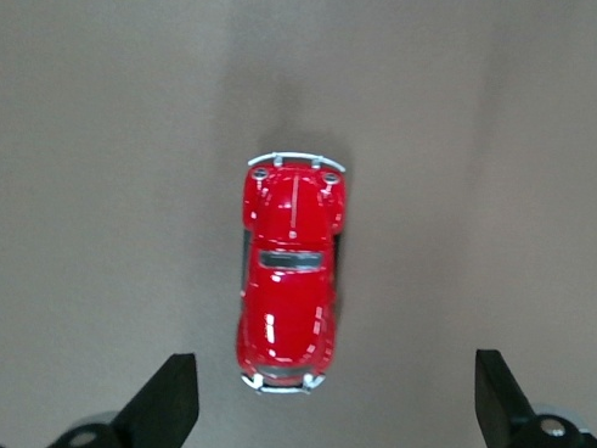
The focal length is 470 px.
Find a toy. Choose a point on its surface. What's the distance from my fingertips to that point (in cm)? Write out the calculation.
Where the fingertips would meet: at (338, 361), depth ≈ 16.4 cm
Toy: at (293, 190), depth ≈ 21.1 cm
Ahead = object depth - fingertip depth = 21.1 - 16.4 = 4.7 cm
Right of the fingertips ≈ -2.3 cm
Down from the fingertips ≈ -5.9 cm
Distance = √(ahead² + right² + down²) = √(4.7² + (-2.3)² + (-5.9)²) = 7.9 cm
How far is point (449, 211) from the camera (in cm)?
24.5
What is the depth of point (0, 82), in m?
0.205
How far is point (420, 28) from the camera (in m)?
0.228
